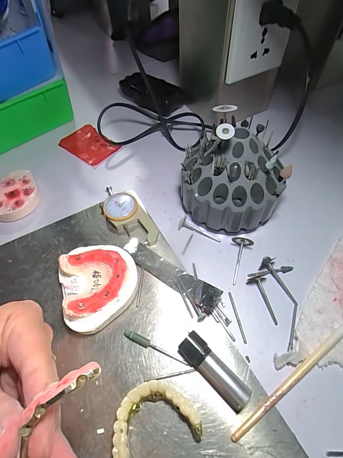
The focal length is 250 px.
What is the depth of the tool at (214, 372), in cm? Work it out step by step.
Edges: (183, 339), (247, 404)
True size parallel to the image plane ≈ 6.9 cm
Apparent size = √((247 - 183)² + (404 - 339)²) = 91 px
Depth = focal length · true size / apparent size = 250 · 6.9 / 91 = 19.0 cm
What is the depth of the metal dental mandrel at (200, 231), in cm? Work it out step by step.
Edges: (178, 227), (221, 241)
True size parallel to the image plane ≈ 4.8 cm
Apparent size = √((221 - 178)² + (241 - 227)²) = 45 px
Depth = focal length · true size / apparent size = 250 · 4.8 / 45 = 26.7 cm
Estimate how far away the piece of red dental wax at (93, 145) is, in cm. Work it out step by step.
Edges: (58, 144), (120, 147)
True size parallel to the image plane ≈ 8.9 cm
Apparent size = √((120 - 58)² + (147 - 144)²) = 62 px
Depth = focal length · true size / apparent size = 250 · 8.9 / 62 = 35.9 cm
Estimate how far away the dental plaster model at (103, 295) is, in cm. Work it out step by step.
Edges: (94, 245), (94, 334)
True size parallel to the image plane ≈ 8.1 cm
Apparent size = 334 - 245 = 89 px
Depth = focal length · true size / apparent size = 250 · 8.1 / 89 = 22.8 cm
